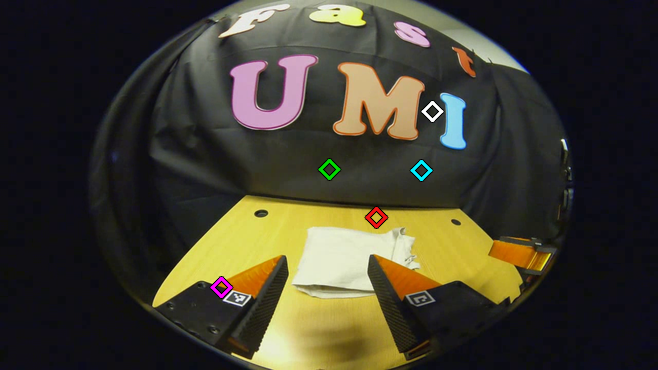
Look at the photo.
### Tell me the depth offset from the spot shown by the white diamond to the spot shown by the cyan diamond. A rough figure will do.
124 millimeters

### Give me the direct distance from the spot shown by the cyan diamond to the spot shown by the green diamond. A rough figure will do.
364 millimeters

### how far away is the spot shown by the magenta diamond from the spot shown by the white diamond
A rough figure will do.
701 millimeters

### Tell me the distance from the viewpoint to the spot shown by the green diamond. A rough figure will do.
586 millimeters

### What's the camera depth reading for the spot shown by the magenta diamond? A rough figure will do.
65 millimeters

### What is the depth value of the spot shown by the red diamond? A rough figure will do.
617 millimeters

